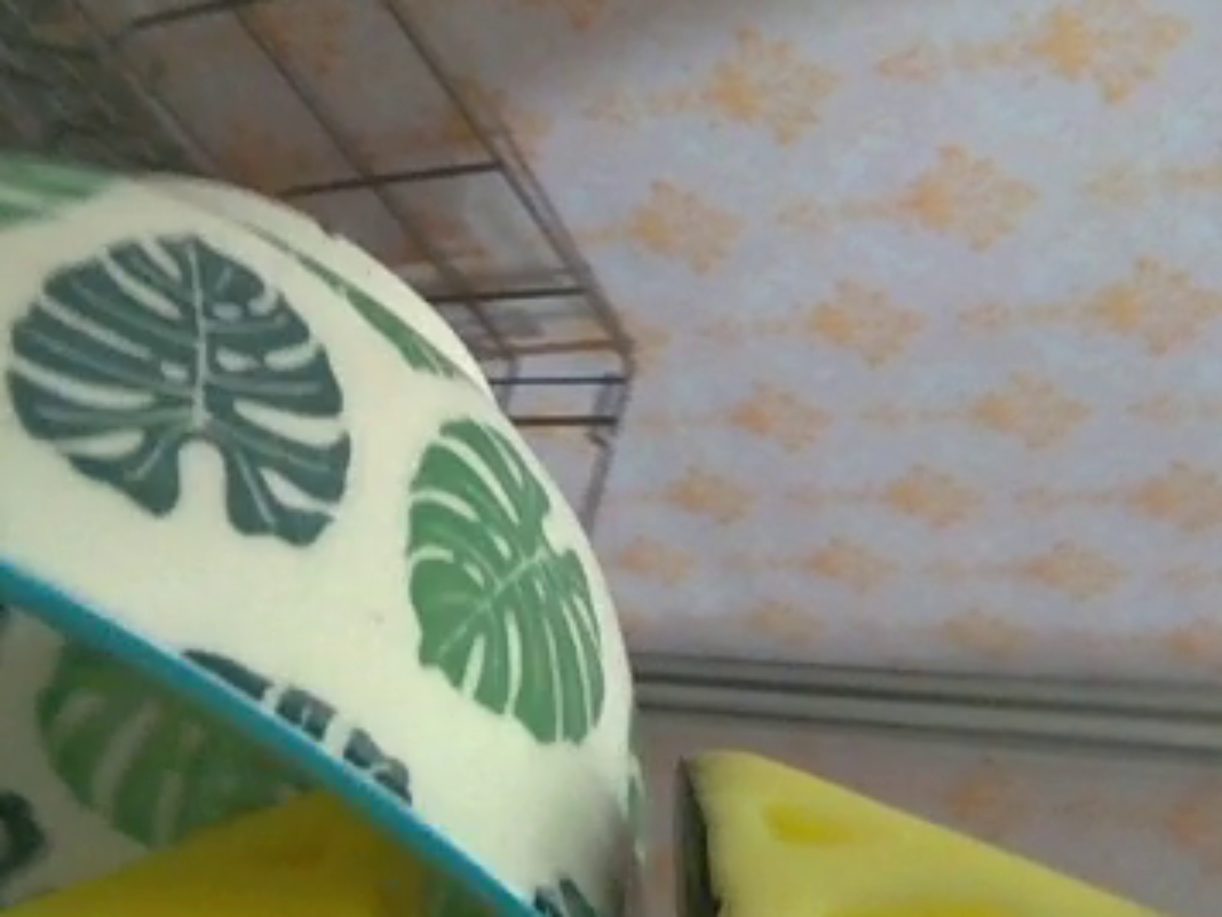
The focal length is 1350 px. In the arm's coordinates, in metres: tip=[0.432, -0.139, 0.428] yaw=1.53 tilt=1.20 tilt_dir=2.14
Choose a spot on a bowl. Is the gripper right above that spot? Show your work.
Bowl: at (152, 434)
Spot straight below the gripper: left of the picture
Gap right in the picture ≈ -0.031 m (as if seen from straight overhead; perspective puts the point's pixel right of the landing spot)
Gap up in the picture ≈ 0.027 m
Picture right, in the arm's axes = (cos(yaw), sin(yaw)) = (cos(1.53), sin(1.53)) = (0.041, 0.999)
Picture up, in the arm's axes = (-sin(yaw), cos(yaw)) = (-0.999, 0.041)
Move = gap right · picture right + gap up · picture up = -0.031 · (0.041, 0.999) + 0.027 · (-0.999, 0.041) = (-0.028, -0.030) m
New position = tip + move = (0.432, -0.139) + (-0.028, -0.030) = (0.404, -0.169) m
Length of the move = √((-0.028)² + (-0.030)²) = 0.041 m
Lined up (within 0.02 m)? 0.041 ≥ 0.02, so no
